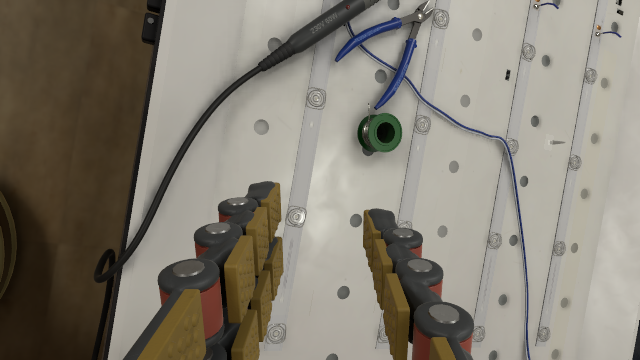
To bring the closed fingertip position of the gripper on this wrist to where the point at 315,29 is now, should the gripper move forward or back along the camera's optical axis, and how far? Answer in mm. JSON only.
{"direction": "forward", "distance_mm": 175}

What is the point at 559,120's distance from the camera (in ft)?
1.60

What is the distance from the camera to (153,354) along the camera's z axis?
74 millimetres

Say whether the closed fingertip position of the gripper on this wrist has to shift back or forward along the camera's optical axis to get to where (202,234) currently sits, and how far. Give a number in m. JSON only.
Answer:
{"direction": "back", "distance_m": 0.043}

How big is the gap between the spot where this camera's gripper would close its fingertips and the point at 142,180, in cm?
17.9

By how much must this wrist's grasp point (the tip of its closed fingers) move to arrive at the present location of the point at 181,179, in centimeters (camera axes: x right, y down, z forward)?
(-10.7, -2.8, 14.6)

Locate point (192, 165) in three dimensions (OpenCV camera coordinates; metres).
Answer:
(-0.100, -0.011, 0.318)

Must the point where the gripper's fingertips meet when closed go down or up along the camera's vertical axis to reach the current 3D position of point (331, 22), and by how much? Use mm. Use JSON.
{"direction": "up", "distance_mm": 162}

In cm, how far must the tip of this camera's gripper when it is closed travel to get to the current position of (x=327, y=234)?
21.7

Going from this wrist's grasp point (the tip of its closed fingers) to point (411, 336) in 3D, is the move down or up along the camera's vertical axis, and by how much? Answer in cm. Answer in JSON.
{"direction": "down", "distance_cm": 1.9}

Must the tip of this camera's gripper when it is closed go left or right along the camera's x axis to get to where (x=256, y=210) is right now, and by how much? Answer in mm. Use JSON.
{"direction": "left", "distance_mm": 24}

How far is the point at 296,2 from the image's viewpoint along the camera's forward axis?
35.2 centimetres

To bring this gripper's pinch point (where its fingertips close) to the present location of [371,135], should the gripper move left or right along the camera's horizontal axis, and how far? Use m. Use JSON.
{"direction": "right", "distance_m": 0.046}

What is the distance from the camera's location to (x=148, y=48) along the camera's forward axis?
103.4 centimetres

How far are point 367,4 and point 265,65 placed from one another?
0.359 ft

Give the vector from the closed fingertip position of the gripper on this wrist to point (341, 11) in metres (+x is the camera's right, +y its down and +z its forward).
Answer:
(0.018, -0.172, 0.183)

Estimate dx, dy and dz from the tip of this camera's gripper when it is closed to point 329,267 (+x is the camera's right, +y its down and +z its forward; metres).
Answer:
(0.008, 0.056, 0.220)

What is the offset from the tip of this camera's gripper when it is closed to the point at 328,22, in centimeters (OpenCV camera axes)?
(0.6, -16.1, 17.9)
